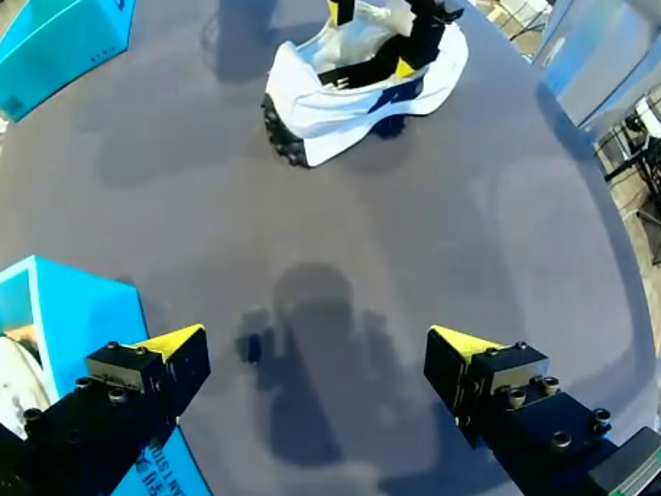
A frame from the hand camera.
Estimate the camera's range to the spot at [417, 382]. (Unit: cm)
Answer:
26.1
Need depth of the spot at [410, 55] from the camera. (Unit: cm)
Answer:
21.7
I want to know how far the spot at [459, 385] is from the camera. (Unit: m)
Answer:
0.085
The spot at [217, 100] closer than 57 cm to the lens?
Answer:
Yes
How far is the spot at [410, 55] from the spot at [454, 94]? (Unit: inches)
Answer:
6.2
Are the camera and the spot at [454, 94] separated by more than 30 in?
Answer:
No
